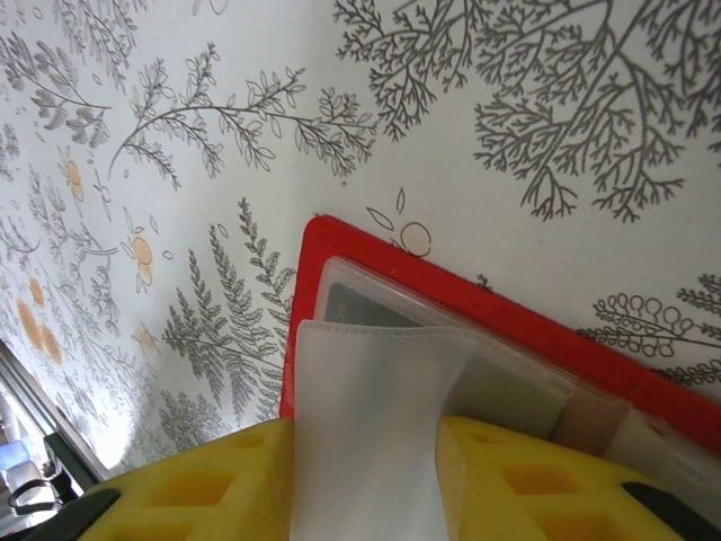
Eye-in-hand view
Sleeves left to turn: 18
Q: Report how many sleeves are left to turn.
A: 18 sleeves
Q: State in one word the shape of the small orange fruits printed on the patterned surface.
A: round
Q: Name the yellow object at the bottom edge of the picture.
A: gripper fingers
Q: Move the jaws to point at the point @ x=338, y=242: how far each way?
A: 0.3 inches to the left / 1.3 inches up
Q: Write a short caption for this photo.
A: Gripper holding a clear plastic sleeve
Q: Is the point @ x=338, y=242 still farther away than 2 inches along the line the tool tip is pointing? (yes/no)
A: No
